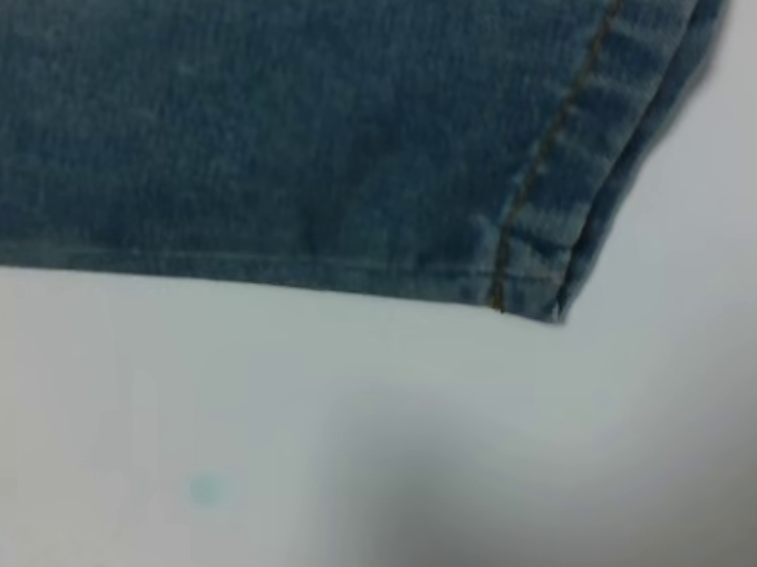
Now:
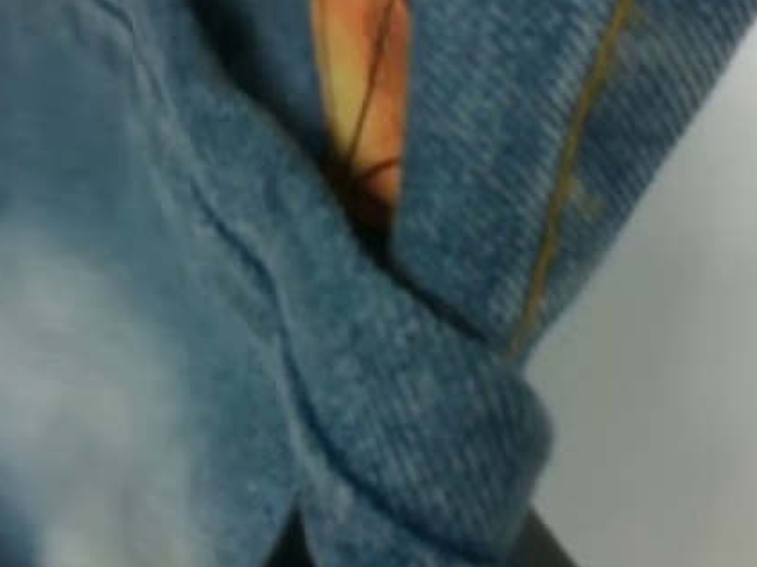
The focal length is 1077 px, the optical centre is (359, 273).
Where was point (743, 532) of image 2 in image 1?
out of view
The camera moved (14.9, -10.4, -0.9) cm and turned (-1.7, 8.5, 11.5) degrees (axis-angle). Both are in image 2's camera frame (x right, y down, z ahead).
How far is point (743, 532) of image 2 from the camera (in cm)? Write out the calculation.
Match in image 1: out of view, so can't triangulate
Depth by eye ~ 30.7 cm
